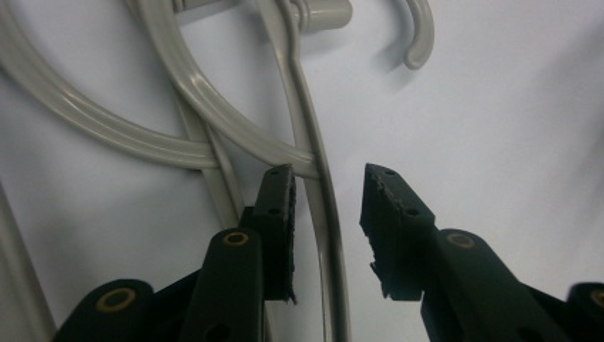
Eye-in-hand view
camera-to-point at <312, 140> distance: 108 mm
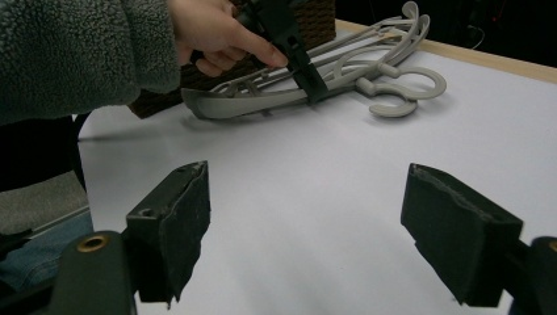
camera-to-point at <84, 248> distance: 61 mm
